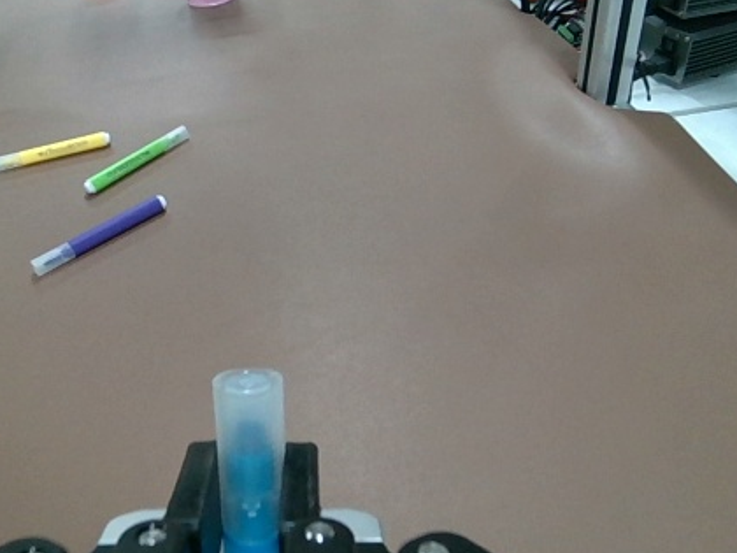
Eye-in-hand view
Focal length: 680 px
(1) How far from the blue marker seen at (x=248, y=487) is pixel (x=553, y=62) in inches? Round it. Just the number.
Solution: 30
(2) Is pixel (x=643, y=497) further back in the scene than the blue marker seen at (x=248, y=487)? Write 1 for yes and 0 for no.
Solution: 1
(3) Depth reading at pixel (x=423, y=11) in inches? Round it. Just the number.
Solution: 38
